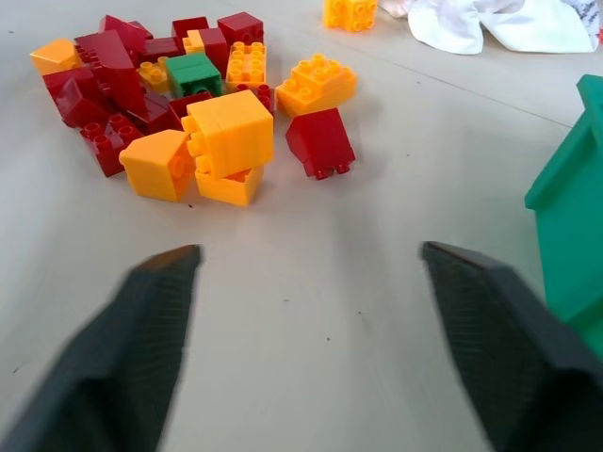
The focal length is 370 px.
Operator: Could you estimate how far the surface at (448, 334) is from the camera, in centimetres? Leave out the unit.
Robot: 8.9
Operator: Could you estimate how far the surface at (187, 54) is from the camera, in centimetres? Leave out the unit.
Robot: 28.5
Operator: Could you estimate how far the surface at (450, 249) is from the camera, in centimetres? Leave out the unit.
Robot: 9.1
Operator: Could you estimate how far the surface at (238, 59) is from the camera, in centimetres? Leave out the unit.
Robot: 28.6
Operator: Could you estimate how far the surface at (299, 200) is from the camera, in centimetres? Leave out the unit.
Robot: 23.4
